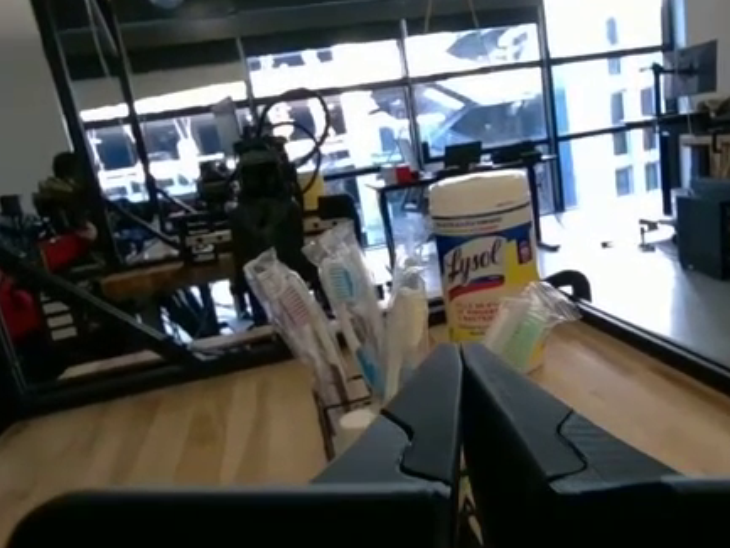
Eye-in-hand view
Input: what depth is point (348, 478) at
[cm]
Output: 5.9 cm
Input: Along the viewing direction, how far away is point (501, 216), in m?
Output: 0.530 m
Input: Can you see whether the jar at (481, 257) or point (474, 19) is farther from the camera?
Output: point (474, 19)
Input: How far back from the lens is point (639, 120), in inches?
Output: 176.1 in
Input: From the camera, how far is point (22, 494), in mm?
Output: 529 mm
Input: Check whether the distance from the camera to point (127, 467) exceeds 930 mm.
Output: no
